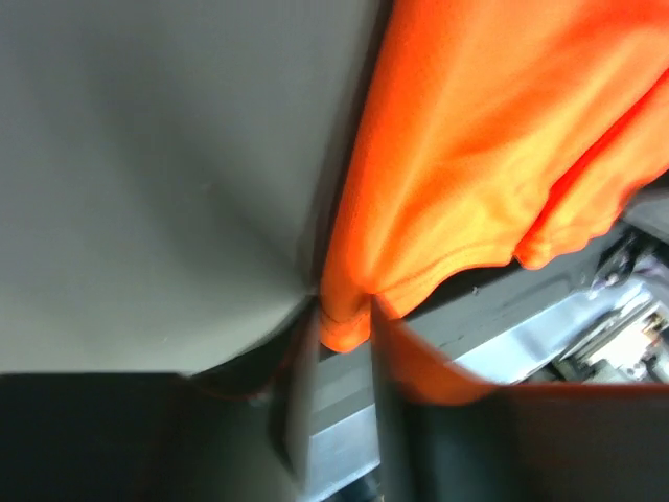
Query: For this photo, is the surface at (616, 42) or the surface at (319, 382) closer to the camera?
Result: The surface at (616, 42).
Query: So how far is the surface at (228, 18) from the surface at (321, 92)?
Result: Around 2.6cm.
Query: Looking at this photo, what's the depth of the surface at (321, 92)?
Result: Around 9.1cm.
